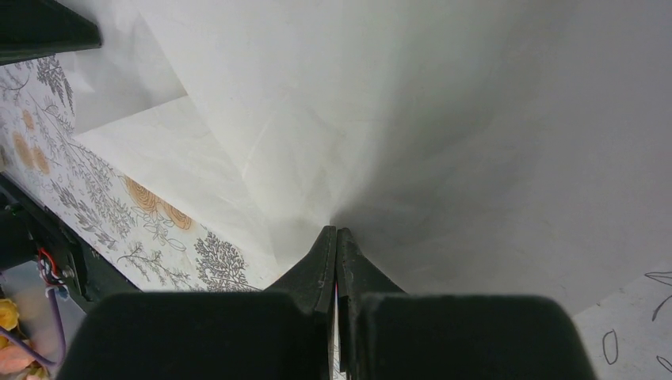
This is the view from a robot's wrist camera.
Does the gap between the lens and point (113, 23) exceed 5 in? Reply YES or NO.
YES
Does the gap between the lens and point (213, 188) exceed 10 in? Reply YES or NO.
NO
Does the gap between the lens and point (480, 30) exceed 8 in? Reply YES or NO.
NO
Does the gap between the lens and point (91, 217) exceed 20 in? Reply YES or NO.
NO
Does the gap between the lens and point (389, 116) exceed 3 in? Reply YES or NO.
YES
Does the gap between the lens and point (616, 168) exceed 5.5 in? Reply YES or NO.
NO
